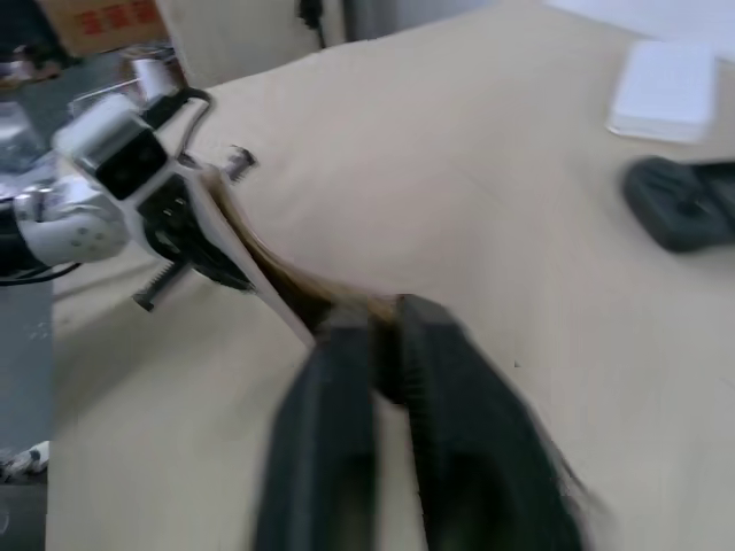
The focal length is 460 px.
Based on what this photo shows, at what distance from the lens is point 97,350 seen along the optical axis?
35.0cm

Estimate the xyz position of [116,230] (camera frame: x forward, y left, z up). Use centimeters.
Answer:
(33.5, 18.3, 3.3)

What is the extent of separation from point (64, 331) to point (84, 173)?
18.2cm

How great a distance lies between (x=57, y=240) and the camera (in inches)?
12.70

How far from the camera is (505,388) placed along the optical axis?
6.8 cm

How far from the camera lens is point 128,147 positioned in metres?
0.24

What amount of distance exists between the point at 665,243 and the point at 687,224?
0.067 ft

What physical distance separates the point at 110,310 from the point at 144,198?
6.38 inches

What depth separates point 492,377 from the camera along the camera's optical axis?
0.225 feet

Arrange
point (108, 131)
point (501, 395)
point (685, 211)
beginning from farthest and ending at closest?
point (685, 211)
point (108, 131)
point (501, 395)

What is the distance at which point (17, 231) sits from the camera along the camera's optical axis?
1.039 ft

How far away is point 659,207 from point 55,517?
1.505ft

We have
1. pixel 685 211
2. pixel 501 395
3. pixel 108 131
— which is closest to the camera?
pixel 501 395

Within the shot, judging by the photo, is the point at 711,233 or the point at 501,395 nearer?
the point at 501,395

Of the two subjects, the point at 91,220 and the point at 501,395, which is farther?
the point at 91,220

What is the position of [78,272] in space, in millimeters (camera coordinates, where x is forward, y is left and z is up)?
(418, 264, 2)

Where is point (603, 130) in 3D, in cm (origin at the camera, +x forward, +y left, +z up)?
(46.6, -25.1, 15.0)

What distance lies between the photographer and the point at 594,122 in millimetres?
479

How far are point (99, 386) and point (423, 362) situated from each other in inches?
13.05

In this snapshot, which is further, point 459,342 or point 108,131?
point 108,131

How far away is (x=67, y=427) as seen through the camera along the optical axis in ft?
1.00

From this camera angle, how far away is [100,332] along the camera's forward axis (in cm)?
36.3
